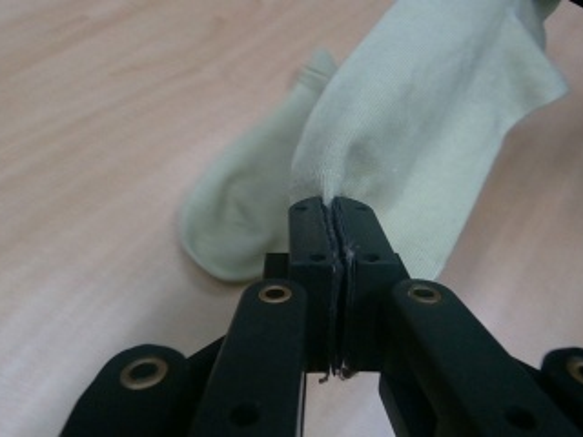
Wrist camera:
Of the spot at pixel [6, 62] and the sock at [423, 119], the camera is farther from the spot at pixel [6, 62].
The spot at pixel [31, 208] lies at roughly 200 mm from the camera.
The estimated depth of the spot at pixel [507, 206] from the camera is 255 mm.
